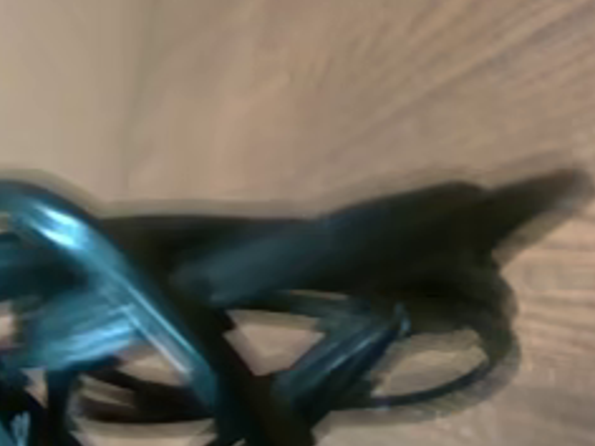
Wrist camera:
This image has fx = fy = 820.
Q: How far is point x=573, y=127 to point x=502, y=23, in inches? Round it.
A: 3 inches
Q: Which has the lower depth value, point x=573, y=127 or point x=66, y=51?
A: point x=573, y=127
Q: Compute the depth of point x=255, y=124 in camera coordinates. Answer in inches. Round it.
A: 26 inches
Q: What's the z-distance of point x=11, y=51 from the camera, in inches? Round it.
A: 39 inches
